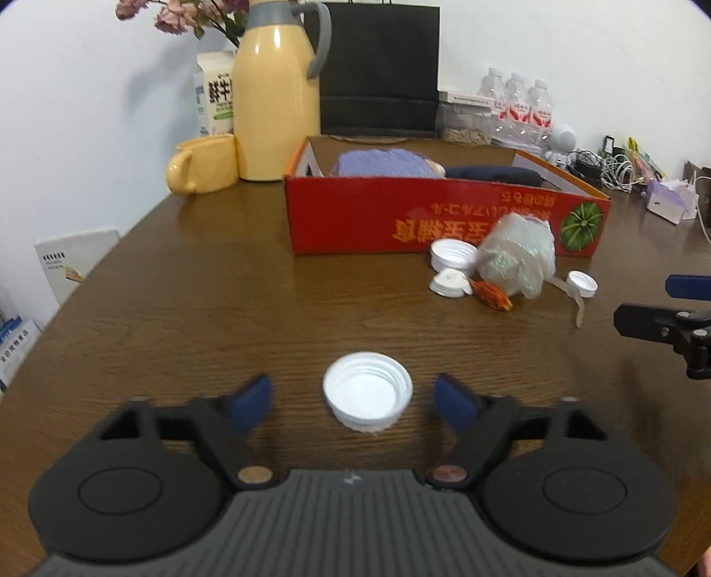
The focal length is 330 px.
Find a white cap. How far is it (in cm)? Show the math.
Position in the image: (368, 391)
Edges: (328, 367), (402, 413)
Size in the image = √((402 - 328)² + (413 - 367)²) = 87 px
Real size ≈ 4.3 cm
Depth = focal length × real size / size in the image = 330 × 4.3 / 87 = 16.3 cm
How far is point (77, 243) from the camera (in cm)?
74.0
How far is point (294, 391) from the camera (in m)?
0.169
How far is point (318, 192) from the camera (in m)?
0.245
